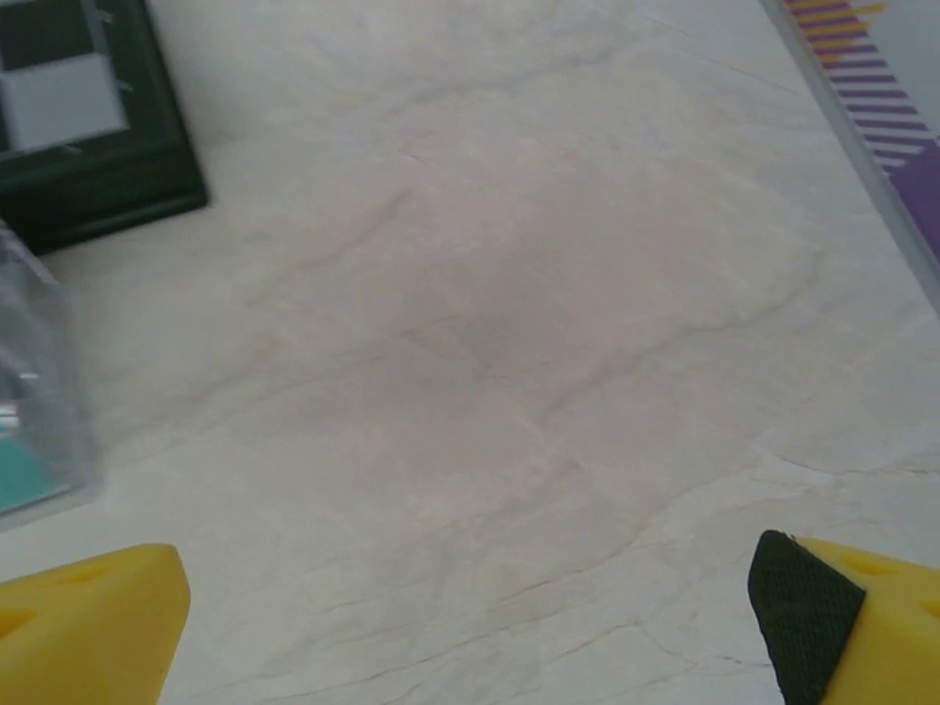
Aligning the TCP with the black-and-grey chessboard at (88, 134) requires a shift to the left.
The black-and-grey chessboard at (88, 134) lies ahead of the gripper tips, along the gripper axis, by 17 cm.
